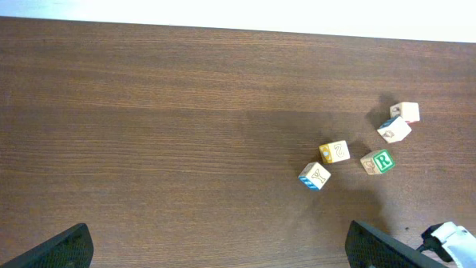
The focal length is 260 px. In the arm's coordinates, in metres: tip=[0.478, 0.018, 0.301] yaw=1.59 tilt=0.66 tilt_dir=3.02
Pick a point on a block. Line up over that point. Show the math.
Block: pixel (315, 175)
Spot straight below the gripper: (198, 206)
Offset right in the image ≈ 0.176 m
Offset up in the image ≈ 0.048 m
Image right, in the arm's axes = (cos(yaw), sin(yaw)) = (cos(1.59), sin(1.59)) = (-0.019, 1.000)
Image up, in the arm's axes = (-sin(yaw), cos(yaw)) = (-1.000, -0.019)
Move = offset right * image right + offset up * image up = 0.176 * (-0.019, 1.000) + 0.048 * (-1.000, -0.019) = (-0.051, 0.175) m
Goal = tip + move = (0.478, 0.018) + (-0.051, 0.175) = (0.427, 0.193) m
Length of the move = sqrt((-0.051)^2 + 0.175^2) = 0.182 m
Lined up before the move (within 0.02 m)? 0.182 >= 0.02, so no
